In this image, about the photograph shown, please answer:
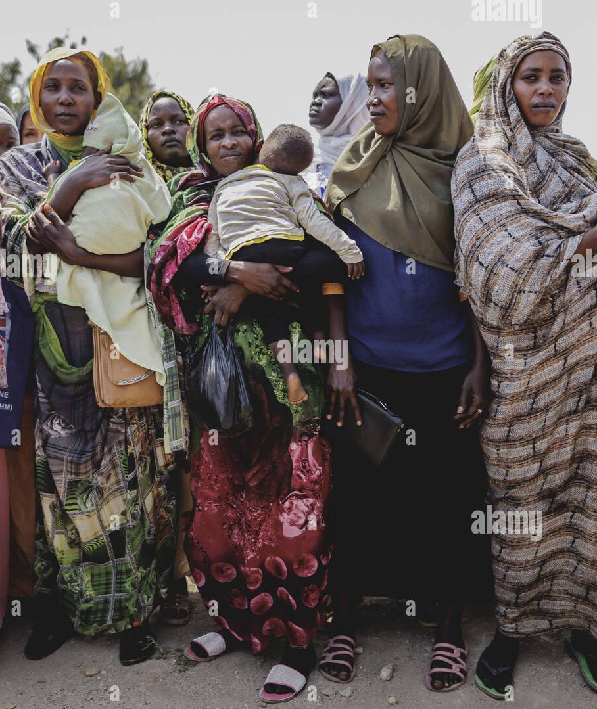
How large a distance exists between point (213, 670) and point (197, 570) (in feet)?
1.38

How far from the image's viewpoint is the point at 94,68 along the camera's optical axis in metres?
3.02

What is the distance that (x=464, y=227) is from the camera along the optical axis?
2574 mm

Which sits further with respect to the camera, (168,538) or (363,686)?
(168,538)

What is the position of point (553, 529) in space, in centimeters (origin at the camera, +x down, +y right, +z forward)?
(70, 102, 270)

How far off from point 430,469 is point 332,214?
1139mm

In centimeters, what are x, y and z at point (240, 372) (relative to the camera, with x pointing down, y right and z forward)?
(7, -22, 262)

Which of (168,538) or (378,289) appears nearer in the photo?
(378,289)

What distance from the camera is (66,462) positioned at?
292 cm

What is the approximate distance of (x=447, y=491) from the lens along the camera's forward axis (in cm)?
288

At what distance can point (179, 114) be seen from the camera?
345 centimetres

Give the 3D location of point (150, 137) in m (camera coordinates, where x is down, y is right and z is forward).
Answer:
(-1.07, -0.73, 3.44)

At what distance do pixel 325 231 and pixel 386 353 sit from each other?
53cm

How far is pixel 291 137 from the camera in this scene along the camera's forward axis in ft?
8.77

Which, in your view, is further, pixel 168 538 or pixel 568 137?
pixel 168 538

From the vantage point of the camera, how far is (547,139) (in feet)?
8.85

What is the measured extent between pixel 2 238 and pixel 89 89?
0.73m

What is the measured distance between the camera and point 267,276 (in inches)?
102

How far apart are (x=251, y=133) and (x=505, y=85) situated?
1.03 metres

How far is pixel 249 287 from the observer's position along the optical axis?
2.63 meters

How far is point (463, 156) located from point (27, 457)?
2352mm
